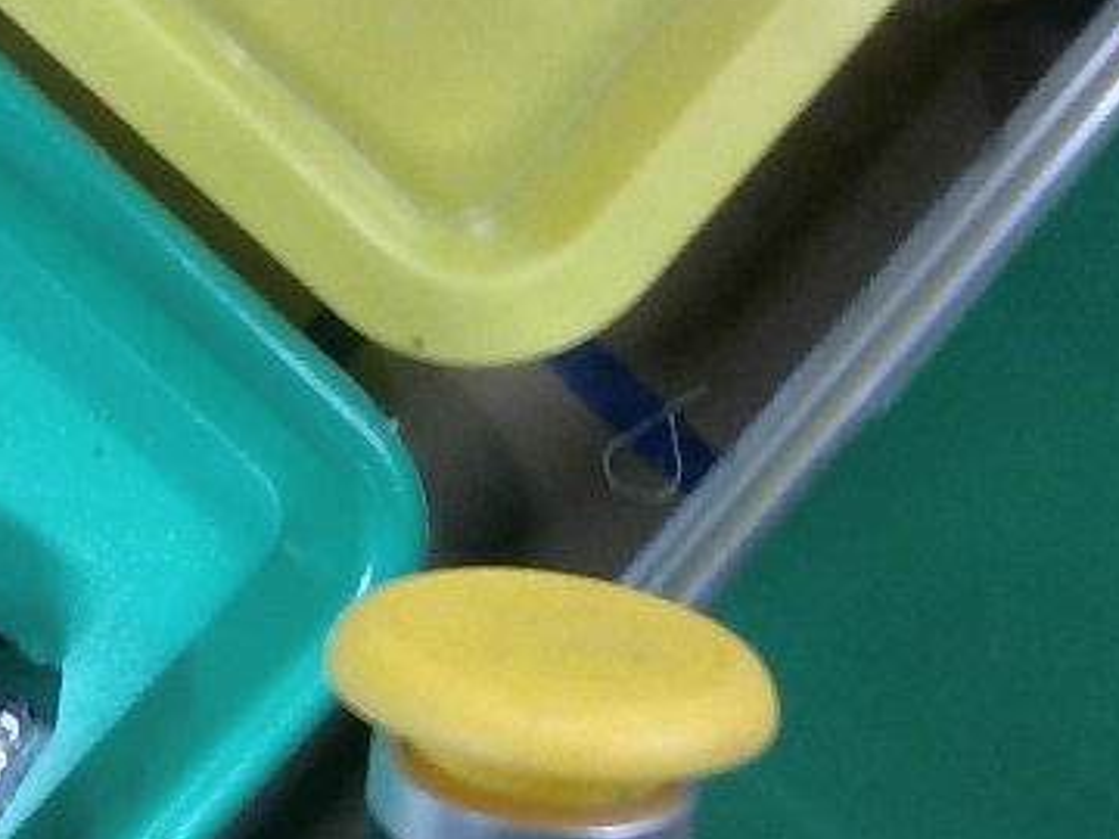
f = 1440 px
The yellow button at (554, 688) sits 12.8cm from the camera.
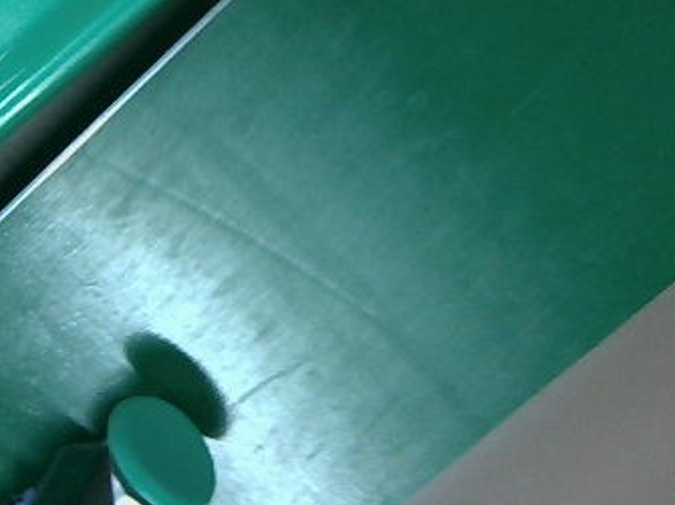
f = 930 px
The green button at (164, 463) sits 27.4cm from the camera.
